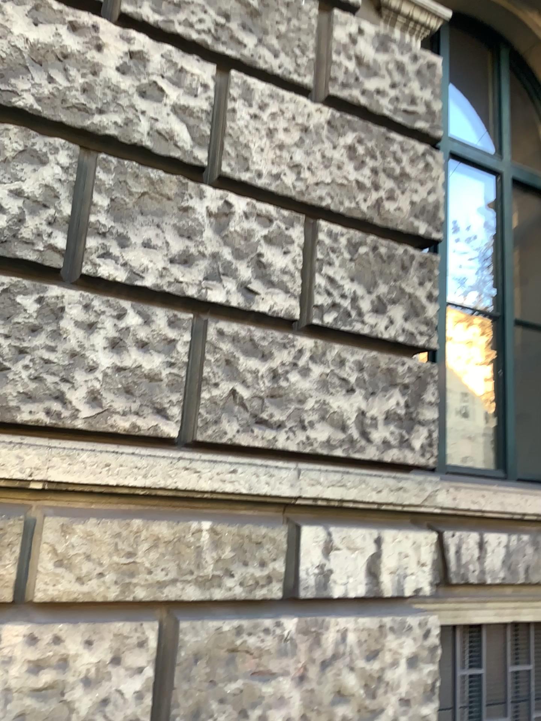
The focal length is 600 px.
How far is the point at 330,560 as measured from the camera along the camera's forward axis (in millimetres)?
2209

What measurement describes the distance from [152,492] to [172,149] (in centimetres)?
123

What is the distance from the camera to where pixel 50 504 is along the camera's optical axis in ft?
6.03

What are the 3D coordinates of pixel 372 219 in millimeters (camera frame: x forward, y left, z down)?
(2586, -443, -576)

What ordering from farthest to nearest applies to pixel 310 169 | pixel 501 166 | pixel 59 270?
pixel 501 166 → pixel 310 169 → pixel 59 270

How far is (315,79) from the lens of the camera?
8.54 ft

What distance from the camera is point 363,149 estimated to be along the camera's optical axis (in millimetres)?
2613

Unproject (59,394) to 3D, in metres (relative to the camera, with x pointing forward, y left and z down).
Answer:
(1.86, 0.65, 0.13)

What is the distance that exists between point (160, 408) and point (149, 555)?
18.5 inches

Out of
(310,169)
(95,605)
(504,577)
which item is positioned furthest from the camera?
(504,577)

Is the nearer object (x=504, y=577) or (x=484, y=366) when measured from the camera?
(x=504, y=577)

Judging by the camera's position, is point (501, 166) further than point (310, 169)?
Yes

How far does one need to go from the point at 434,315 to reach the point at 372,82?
110cm

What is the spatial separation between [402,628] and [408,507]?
0.45 m

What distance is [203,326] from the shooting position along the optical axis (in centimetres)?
215

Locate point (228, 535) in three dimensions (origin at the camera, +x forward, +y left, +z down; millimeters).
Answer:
(2049, 141, 625)

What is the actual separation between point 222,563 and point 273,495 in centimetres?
29

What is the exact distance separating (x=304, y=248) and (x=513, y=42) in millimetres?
2840

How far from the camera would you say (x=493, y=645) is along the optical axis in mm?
3150

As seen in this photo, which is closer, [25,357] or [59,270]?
[25,357]

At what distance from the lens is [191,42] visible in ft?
7.58

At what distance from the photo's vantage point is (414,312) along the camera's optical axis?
8.59ft

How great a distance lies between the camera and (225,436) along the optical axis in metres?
2.12
